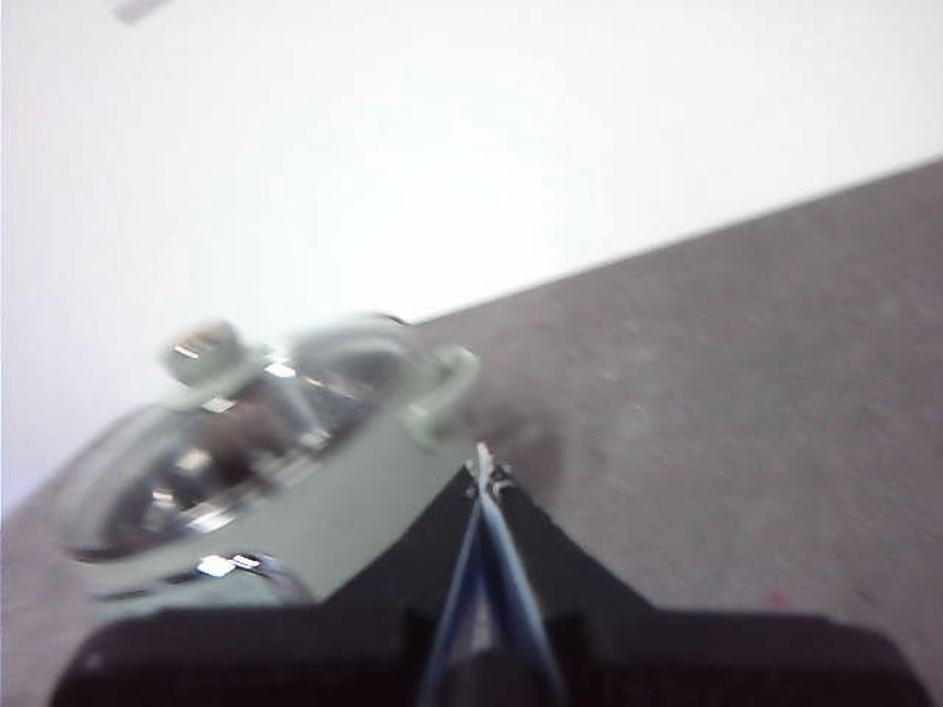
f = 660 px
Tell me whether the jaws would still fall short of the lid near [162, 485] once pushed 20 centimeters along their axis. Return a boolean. True
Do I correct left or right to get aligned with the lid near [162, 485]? Left
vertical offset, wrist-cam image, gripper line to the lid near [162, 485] Down by 17.7 centimeters
